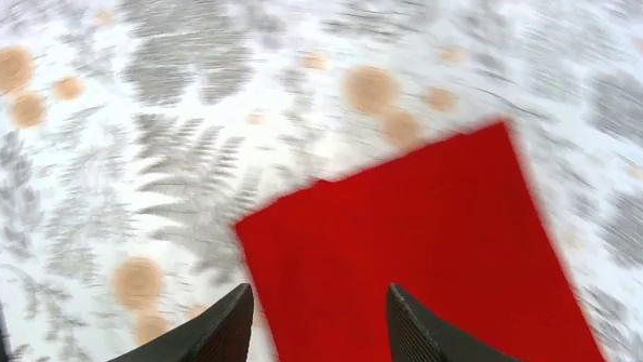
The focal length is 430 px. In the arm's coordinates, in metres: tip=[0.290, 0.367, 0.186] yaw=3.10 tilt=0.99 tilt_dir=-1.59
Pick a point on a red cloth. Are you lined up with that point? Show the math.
Red cloth: at (441, 222)
Spot straight below the gripper: (329, 290)
Offset right in the image ~ 0.083 m
Offset up in the image ~ 0.050 m
Image right, in the arm's axes = (cos(yaw), sin(yaw)) = (cos(3.10), sin(3.10)) = (-0.999, 0.042)
Image up, in the arm's axes = (-sin(yaw), cos(yaw)) = (-0.042, -0.999)
Move = offset right * image right + offset up * image up = 0.083 * (-0.999, 0.042) + 0.050 * (-0.042, -0.999) = (-0.085, -0.046) m
New position = tip + move = (0.290, 0.367) + (-0.085, -0.046) = (0.205, 0.321) m
Length of the move = sqrt((-0.085)**2 + (-0.046)**2) = 0.097 m
Lined up (within 0.02 m)? 0.097 >= 0.02, so no
